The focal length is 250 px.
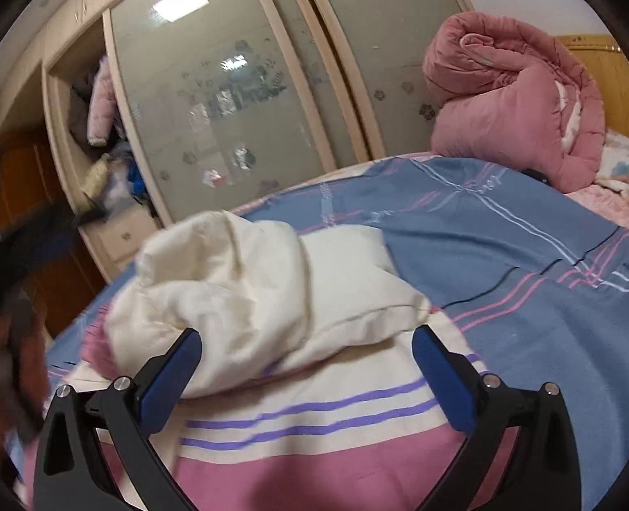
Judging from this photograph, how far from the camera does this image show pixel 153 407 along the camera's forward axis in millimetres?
60

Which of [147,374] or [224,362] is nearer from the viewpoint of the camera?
[147,374]

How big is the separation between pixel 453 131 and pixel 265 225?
665mm

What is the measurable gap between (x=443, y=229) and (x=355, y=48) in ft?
3.040

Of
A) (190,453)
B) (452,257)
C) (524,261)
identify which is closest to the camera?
(190,453)

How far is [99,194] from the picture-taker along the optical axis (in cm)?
98.7

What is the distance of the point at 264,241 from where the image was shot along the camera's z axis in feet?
0.861

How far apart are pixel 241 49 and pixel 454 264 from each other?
107.9cm

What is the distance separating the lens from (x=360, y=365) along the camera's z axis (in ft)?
0.562

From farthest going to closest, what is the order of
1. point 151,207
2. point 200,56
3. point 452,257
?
point 151,207 > point 200,56 > point 452,257

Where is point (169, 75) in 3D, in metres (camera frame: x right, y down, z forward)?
(-0.620, -0.783, 0.743)

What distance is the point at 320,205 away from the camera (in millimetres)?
646

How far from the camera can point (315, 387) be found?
0.167m

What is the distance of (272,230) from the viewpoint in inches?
11.18

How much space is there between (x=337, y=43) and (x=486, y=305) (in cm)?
107.7

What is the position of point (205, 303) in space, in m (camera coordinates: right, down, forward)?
(-0.086, 0.038, 0.183)

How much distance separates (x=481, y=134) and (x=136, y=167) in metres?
1.349

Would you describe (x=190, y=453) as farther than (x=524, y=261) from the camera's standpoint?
No

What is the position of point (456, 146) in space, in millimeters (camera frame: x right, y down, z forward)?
(430, -327, 621)

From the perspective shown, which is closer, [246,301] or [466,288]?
[246,301]

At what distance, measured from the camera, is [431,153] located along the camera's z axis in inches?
32.74

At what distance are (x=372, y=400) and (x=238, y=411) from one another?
106 millimetres

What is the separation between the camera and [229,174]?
0.979 metres
